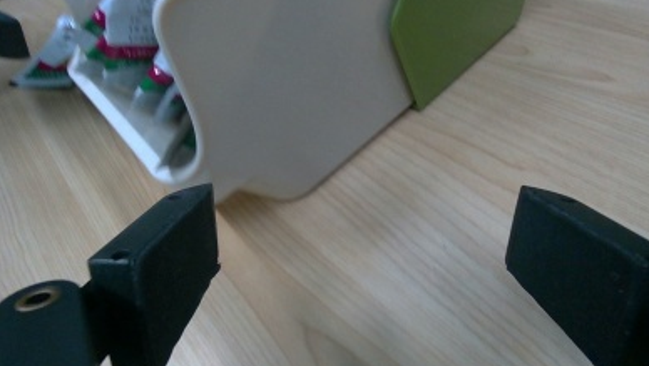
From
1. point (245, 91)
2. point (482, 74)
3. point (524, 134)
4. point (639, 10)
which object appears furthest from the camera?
point (639, 10)

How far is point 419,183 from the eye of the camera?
0.18 m

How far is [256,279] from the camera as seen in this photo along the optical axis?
0.16 metres

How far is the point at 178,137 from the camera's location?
0.13 metres

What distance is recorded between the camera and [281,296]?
15.4 cm

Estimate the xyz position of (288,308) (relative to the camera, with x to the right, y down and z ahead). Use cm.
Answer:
(-1.5, 5.2, 15.0)

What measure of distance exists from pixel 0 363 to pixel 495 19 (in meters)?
0.26

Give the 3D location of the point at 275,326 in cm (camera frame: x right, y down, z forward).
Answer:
(-2.0, 5.8, 14.6)

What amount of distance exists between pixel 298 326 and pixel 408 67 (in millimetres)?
130

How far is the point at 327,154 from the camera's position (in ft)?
0.59

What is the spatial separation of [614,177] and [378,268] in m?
0.12

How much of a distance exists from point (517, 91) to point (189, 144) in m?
0.19

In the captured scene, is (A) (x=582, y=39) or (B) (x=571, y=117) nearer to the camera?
(B) (x=571, y=117)

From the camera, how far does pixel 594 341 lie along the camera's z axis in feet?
0.21

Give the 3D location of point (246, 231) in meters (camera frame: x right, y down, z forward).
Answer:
(-0.038, 0.024, 0.178)

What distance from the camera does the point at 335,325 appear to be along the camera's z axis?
14.4 centimetres

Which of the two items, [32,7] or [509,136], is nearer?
[509,136]

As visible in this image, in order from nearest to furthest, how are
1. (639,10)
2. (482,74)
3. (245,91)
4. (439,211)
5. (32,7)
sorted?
(245,91) → (439,211) → (482,74) → (639,10) → (32,7)

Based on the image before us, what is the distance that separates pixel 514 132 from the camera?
0.643 ft

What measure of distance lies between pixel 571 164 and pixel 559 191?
1.9cm

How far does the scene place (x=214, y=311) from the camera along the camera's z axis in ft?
0.50

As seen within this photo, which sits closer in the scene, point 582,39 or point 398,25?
point 398,25
